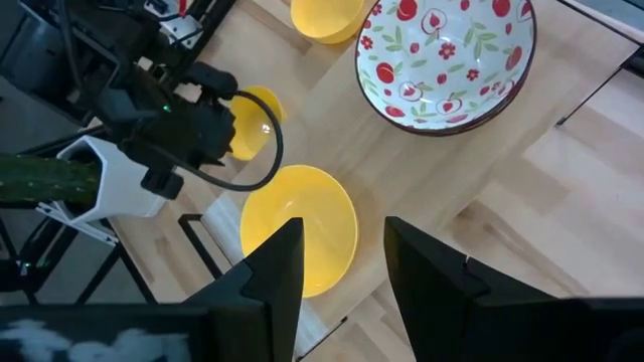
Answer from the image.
The separation between the fingertips and the plain yellow bowl at <305, 195> measures 222 mm.
To be level with the patterned mini bowl at <446, 49>, the gripper must still advance 192 mm.
The tool-frame vertical offset from the gripper line to the patterned mini bowl at <446, 49> comes out to 61 mm up.
